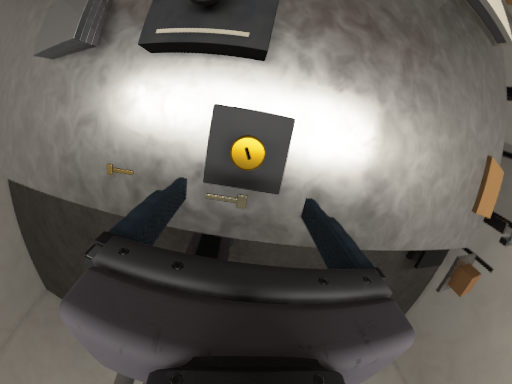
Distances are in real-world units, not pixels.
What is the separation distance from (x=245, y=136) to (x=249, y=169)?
0.048 metres

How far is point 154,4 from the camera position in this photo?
17.4cm

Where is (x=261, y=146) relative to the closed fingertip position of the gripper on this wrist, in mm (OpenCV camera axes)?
(18, -71, 62)

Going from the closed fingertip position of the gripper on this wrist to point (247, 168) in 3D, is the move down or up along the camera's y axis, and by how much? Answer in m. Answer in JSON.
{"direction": "up", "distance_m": 0.041}

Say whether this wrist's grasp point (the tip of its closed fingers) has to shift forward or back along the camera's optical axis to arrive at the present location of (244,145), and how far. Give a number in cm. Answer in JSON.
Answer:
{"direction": "forward", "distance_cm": 6.0}

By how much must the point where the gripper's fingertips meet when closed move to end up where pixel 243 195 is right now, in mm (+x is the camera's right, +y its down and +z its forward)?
(-11, -1, 127)

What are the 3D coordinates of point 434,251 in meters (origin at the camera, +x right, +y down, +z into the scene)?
(1.764, 0.588, 1.301)

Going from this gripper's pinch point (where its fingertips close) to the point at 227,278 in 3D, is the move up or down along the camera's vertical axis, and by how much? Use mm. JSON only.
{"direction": "down", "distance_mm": 25}

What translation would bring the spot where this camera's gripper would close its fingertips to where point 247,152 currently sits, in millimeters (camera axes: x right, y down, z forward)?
(-1, -62, 62)

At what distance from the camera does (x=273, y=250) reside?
1.399 meters

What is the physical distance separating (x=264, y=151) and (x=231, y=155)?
0.047 metres

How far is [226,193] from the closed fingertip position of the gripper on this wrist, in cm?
13.5

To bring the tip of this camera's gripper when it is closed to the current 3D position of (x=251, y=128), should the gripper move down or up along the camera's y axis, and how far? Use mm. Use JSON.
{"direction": "up", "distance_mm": 105}

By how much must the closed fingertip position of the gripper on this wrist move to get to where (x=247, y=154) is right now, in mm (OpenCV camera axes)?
(-1, -59, 63)

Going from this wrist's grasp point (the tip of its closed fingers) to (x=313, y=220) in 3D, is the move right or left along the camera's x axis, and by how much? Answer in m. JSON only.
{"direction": "right", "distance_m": 0.065}

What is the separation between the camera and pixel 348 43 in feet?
0.829

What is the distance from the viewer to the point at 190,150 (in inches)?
12.16

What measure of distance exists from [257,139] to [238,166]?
47mm

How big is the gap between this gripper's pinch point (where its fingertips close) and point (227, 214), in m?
0.152

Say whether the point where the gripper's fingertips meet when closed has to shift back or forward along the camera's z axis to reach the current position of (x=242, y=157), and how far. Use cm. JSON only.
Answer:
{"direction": "forward", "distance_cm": 6.6}
